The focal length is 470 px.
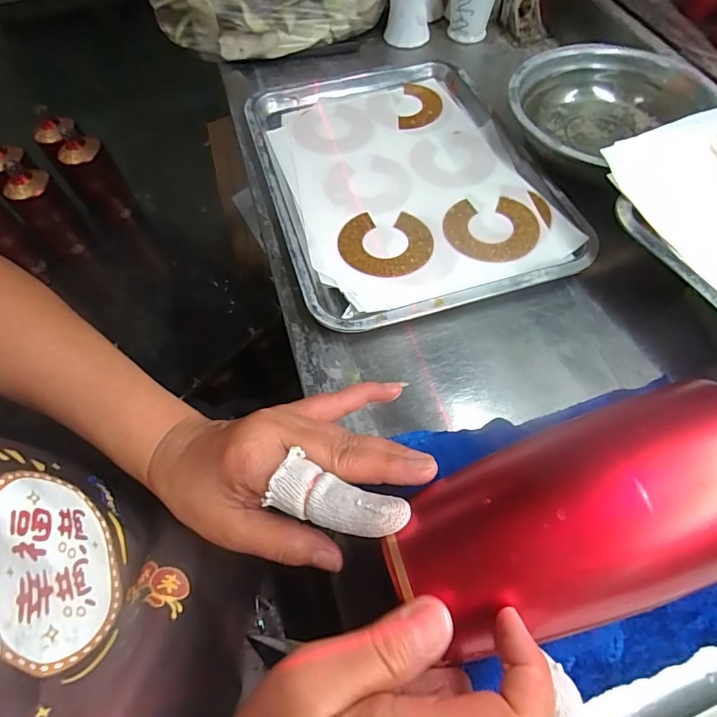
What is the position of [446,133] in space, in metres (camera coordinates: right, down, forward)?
(0.096, -0.244, 0.504)

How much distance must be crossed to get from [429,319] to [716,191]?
0.256 metres

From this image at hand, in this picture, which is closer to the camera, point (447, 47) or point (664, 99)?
point (664, 99)

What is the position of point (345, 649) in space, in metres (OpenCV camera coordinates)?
(-0.005, 0.107, 0.175)

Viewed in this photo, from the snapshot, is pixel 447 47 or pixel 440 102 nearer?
pixel 440 102

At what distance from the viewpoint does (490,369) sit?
14.23 inches

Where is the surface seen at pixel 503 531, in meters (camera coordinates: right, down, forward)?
(0.061, 0.073, 0.200)

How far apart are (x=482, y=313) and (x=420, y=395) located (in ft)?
0.312

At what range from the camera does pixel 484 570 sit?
0.196m

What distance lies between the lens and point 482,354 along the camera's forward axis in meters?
0.368

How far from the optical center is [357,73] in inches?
21.45

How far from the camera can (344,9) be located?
1.866 feet

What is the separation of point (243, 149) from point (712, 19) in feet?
1.879

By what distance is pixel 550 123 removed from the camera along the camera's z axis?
0.484 meters

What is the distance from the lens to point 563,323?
0.385 metres

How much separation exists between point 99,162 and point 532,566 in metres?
0.991

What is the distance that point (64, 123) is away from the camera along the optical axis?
89.0cm

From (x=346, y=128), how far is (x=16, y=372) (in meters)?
0.390

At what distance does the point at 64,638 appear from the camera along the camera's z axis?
207 mm

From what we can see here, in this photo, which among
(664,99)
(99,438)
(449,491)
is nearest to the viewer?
(449,491)

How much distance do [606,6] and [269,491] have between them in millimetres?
718

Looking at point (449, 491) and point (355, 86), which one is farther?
point (355, 86)

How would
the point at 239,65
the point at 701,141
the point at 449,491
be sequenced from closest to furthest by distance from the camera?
the point at 449,491 < the point at 701,141 < the point at 239,65
